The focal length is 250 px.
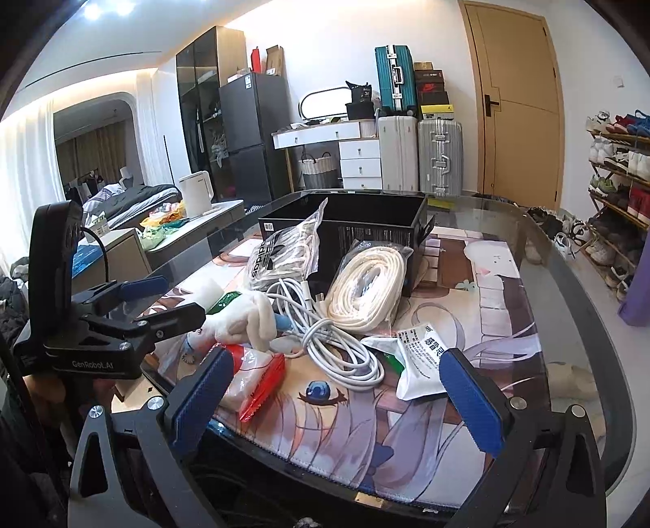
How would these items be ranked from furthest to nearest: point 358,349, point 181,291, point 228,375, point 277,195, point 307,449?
1. point 277,195
2. point 181,291
3. point 358,349
4. point 307,449
5. point 228,375

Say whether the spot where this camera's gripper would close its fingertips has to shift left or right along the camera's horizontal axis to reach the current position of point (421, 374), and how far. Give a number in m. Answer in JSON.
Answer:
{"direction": "right", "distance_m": 0.052}

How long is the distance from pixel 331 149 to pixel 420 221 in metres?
2.380

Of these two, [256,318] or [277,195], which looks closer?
[256,318]

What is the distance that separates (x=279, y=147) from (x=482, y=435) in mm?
2475

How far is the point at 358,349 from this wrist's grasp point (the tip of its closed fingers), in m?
0.056

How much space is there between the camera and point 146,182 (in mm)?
2693

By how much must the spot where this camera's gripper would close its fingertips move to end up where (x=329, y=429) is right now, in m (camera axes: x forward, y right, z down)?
(0.009, -0.006, 0.057)

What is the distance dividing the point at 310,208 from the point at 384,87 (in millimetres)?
1826

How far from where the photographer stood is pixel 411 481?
10.1 cm

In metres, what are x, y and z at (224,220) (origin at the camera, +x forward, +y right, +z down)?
(1.099, -0.545, -0.294)

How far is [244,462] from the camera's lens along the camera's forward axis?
0.400 ft

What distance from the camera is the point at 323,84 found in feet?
6.282

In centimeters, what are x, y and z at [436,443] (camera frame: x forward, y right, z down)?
(11.9, 6.0, 9.8)

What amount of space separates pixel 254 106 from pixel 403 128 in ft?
4.552

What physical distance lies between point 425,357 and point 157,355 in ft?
0.820

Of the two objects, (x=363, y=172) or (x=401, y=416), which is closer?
(x=401, y=416)

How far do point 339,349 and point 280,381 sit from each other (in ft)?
0.175

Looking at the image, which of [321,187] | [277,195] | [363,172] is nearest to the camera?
[363,172]

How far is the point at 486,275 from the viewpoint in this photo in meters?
0.261

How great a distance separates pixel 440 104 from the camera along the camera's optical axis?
145.6 centimetres

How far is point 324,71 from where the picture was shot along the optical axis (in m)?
1.829

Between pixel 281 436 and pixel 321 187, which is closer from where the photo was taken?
pixel 281 436

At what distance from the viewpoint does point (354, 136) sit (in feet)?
5.834

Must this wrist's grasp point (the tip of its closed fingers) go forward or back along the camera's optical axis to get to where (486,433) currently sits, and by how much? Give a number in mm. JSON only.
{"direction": "back", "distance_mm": 70}

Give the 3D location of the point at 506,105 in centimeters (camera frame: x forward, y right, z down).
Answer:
(142.6, 152.8, -159.1)

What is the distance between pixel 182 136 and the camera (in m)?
2.318
